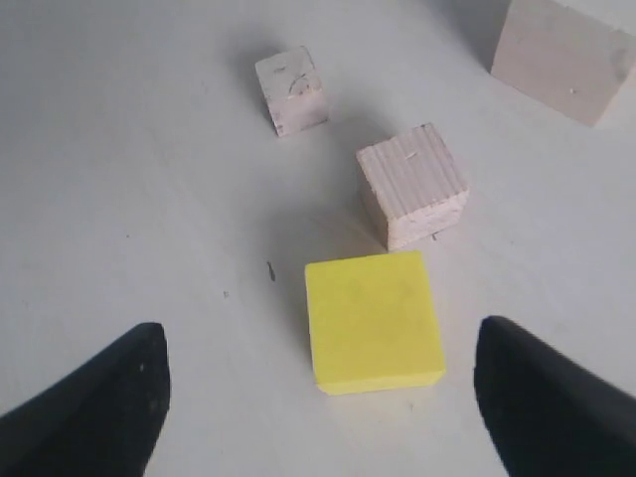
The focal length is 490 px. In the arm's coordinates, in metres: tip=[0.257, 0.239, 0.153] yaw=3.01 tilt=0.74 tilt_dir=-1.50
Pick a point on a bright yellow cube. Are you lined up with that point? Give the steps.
Bright yellow cube: pixel (374, 330)
Spot straight below the gripper: (357, 380)
Offset right in the image ~ 0.009 m
Offset up in the image ~ 0.023 m
Image right, in the arm's axes = (cos(yaw), sin(yaw)) = (cos(3.01), sin(3.01)) = (-0.991, 0.131)
Image up, in the arm's axes = (-sin(yaw), cos(yaw)) = (-0.131, -0.991)
Move = offset right * image right + offset up * image up = 0.009 * (-0.991, 0.131) + 0.023 * (-0.131, -0.991) = (-0.012, -0.022) m
Target = tip + move = (0.257, 0.239) + (-0.012, -0.022) = (0.245, 0.217) m
Distance to move = sqrt((-0.012)**2 + (-0.022)**2) = 0.025 m
Lined up (within 0.02 m)? 0.025 >= 0.02, so no
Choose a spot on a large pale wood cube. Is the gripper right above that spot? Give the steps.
Large pale wood cube: pixel (413, 188)
Spot straight below the gripper: (357, 380)
Offset right in the image ~ 0.033 m
Offset up in the image ~ 0.104 m
Image right, in the arm's axes = (cos(yaw), sin(yaw)) = (cos(3.01), sin(3.01)) = (-0.991, 0.131)
Image up, in the arm's axes = (-sin(yaw), cos(yaw)) = (-0.131, -0.991)
Move = offset right * image right + offset up * image up = 0.033 * (-0.991, 0.131) + 0.104 * (-0.131, -0.991) = (-0.046, -0.099) m
Target = tip + move = (0.257, 0.239) + (-0.046, -0.099) = (0.211, 0.140) m
Distance to move = sqrt((-0.046)**2 + (-0.099)**2) = 0.109 m
Lined up (within 0.02 m)? 0.109 >= 0.02, so no
